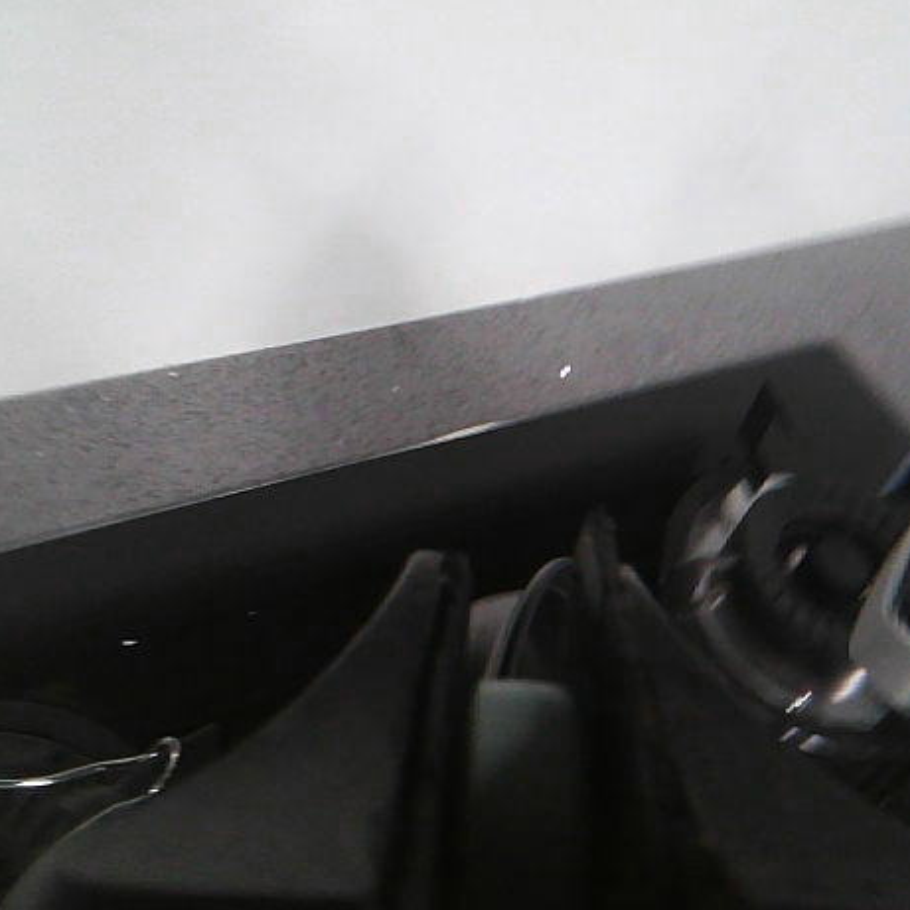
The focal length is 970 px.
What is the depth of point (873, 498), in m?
0.549
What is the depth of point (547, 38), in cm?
50.8
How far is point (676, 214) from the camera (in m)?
0.669
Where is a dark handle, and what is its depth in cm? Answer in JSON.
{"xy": [530, 770], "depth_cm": 9.1}
